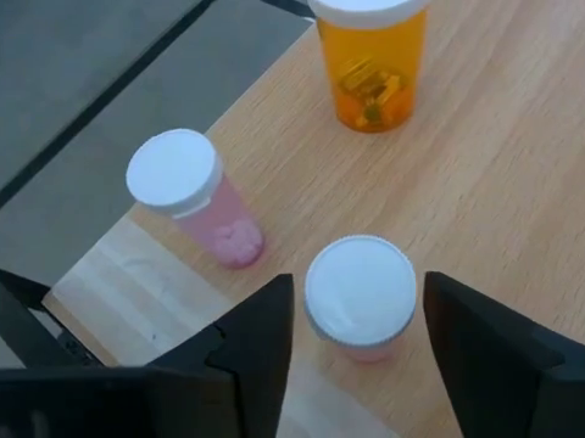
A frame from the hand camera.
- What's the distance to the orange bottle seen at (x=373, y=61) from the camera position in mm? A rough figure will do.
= 146
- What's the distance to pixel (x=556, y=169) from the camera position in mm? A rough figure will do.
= 156
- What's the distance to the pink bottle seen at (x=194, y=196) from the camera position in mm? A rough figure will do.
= 113
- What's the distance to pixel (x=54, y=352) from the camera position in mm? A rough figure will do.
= 132
